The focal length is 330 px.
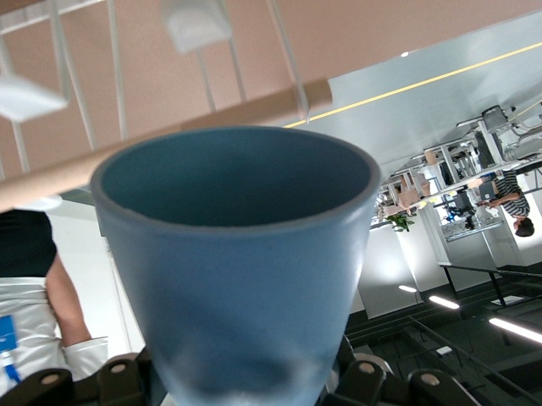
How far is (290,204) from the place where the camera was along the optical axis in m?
0.128

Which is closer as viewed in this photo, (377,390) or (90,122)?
(377,390)

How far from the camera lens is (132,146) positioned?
0.332 feet

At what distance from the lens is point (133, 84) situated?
37.3 centimetres

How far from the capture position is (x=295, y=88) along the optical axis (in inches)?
5.87

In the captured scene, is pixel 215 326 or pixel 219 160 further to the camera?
pixel 219 160

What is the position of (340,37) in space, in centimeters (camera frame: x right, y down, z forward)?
(8.3, -21.0, 40.4)

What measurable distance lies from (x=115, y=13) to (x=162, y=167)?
9.74 inches

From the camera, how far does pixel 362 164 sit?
0.097 metres

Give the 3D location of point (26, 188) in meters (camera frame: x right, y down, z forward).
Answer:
(-0.118, -0.009, 0.156)

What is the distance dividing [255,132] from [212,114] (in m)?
0.044

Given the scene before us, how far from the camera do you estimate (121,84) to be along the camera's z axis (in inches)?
14.15

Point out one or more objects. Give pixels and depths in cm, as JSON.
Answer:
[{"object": "cup", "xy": [237, 262], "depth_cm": 7.0}, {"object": "wooden dowel", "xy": [71, 175], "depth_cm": 15.6}]

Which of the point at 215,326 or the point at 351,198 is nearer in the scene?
the point at 215,326

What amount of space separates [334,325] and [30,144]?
1.590 ft

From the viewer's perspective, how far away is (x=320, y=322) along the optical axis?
8.9 cm

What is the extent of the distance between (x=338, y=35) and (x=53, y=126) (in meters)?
0.369

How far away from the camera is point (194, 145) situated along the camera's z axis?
116 mm
